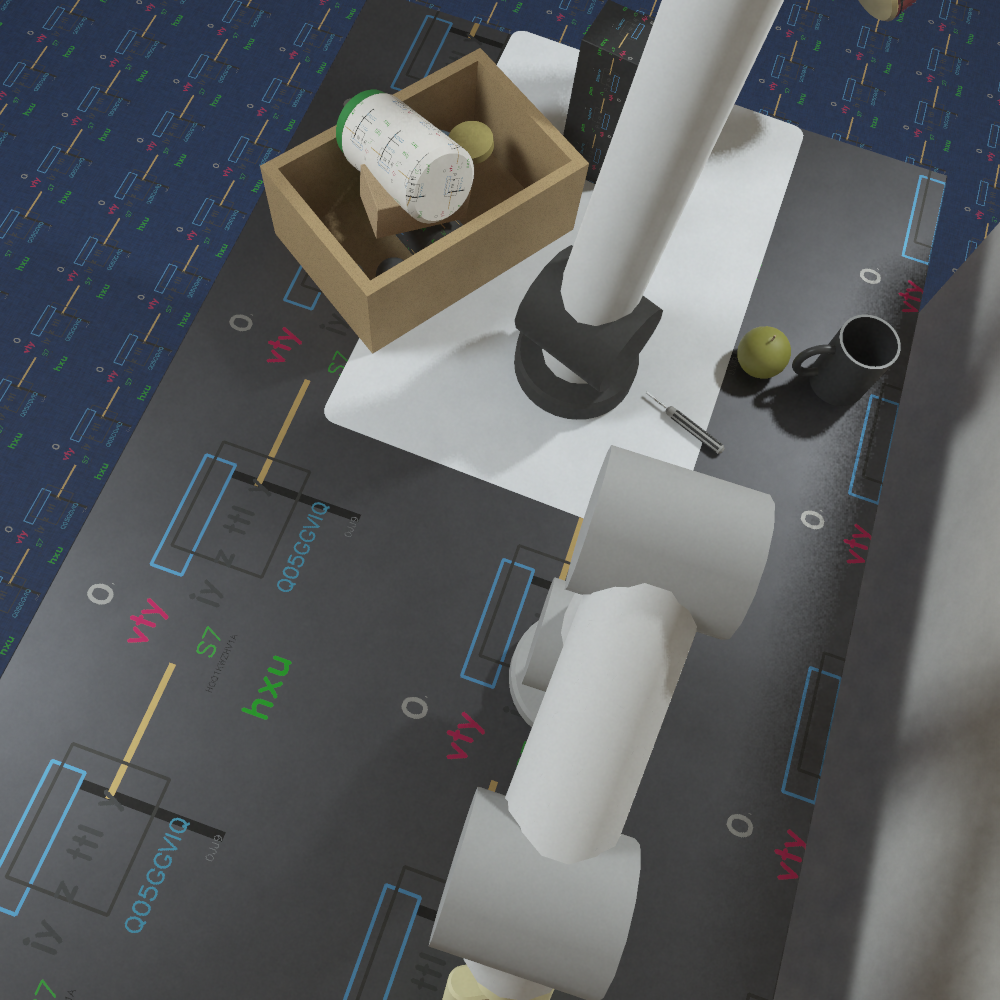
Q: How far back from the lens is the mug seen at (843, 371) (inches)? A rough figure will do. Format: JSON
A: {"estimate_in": 43}
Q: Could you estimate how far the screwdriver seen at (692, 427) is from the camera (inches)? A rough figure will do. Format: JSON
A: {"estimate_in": 43}
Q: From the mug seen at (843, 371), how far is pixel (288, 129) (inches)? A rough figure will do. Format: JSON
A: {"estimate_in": 58}
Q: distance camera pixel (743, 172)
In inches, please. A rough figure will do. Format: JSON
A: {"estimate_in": 49}
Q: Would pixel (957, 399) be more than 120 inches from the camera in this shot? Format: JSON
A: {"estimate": false}
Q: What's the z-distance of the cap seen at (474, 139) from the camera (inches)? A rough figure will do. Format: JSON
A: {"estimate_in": 44}
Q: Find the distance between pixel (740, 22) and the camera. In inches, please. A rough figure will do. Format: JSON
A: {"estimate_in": 27}
